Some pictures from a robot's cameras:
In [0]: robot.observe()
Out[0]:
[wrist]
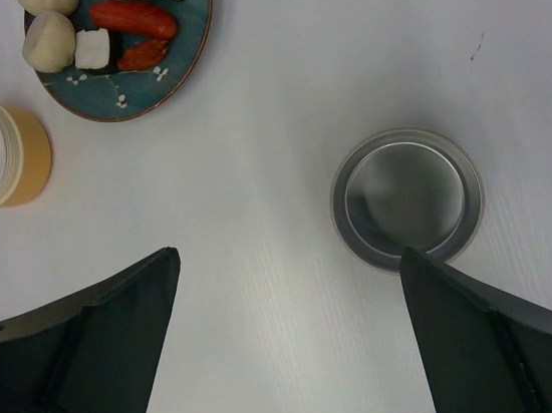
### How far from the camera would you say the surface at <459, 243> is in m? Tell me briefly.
0.310 meters, roughly.

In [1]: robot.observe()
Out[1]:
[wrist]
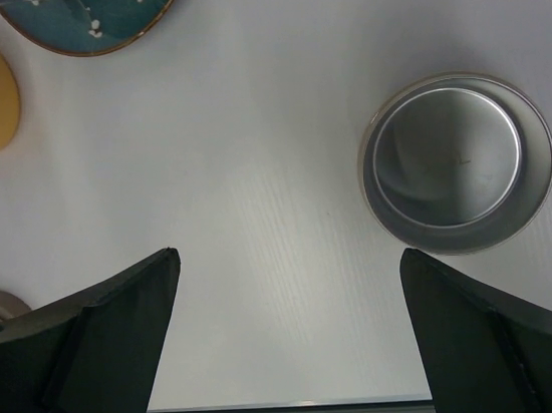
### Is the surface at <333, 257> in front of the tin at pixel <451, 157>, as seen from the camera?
Nope

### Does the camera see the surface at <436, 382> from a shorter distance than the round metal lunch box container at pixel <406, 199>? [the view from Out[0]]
Yep

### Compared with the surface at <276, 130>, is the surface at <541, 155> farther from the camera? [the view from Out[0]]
Nope

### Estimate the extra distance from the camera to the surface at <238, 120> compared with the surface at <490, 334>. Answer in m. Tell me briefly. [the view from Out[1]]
Around 0.238 meters deeper.

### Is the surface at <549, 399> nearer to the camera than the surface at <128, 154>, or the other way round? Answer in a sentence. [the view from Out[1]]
It looks like the surface at <549, 399> is nearer.

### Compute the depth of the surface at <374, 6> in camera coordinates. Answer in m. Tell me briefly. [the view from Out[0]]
About 0.339 meters.

